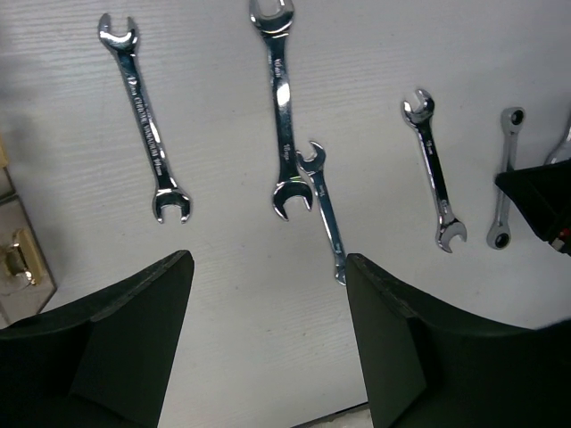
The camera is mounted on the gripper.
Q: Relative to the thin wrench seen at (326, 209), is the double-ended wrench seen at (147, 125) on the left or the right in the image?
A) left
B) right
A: A
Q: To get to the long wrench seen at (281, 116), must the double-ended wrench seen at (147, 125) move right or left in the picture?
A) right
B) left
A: A
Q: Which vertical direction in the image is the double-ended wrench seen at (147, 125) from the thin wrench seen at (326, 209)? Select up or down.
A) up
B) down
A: A
